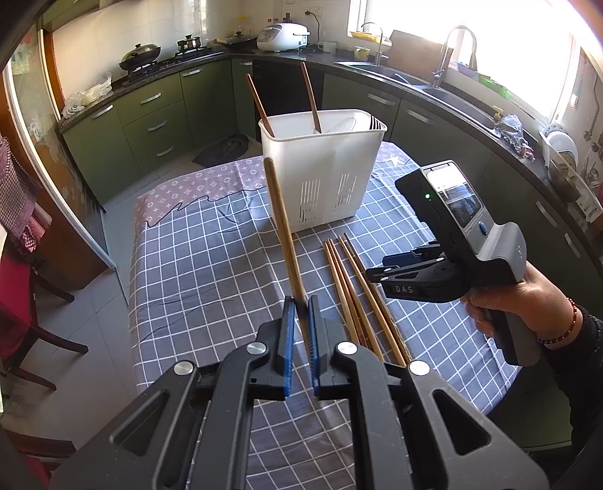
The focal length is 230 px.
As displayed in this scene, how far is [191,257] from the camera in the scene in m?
0.307

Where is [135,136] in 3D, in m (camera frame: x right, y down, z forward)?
(-1.104, -0.740, 1.133)

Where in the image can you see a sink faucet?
(441, 65)

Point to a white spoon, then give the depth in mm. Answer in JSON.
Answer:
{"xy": [341, 124], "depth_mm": 271}

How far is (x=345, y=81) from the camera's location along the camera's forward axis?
81.2 cm

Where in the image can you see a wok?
(140,54)

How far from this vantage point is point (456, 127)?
593mm

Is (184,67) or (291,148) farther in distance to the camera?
(184,67)

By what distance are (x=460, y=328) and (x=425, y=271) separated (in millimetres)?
170

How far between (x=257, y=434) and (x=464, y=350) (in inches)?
11.09

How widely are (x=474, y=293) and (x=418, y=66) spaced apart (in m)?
1.362

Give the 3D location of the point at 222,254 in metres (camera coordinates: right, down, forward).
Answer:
(-0.107, 0.011, 0.312)

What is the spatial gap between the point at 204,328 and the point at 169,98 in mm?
1589

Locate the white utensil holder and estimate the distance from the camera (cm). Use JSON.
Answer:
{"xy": [320, 169], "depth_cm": 25.2}

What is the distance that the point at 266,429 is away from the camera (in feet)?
0.614

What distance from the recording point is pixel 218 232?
1.097ft

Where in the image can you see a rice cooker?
(280, 36)

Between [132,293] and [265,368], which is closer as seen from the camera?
[265,368]

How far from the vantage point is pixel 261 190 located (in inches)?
15.26

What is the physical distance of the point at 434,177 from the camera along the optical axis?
0.151 m

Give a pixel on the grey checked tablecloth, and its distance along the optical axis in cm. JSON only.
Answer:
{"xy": [207, 264], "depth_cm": 30.2}

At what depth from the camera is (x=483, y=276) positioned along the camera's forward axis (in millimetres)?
126

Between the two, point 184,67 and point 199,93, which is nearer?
point 184,67
